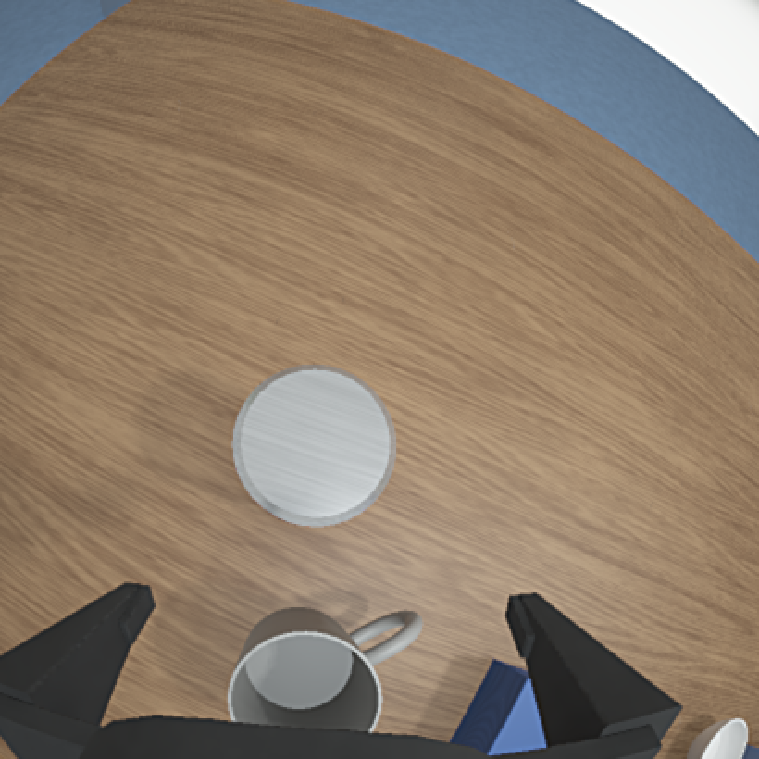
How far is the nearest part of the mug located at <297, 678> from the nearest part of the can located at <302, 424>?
About 53 mm
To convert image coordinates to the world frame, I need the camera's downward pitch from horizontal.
About 69 deg
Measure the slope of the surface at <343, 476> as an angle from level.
About 0 deg
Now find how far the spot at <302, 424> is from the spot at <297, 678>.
About 183 mm
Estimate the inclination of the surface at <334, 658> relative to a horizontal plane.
About 0 deg
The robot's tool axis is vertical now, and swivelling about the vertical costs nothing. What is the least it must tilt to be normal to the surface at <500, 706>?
About 89 deg
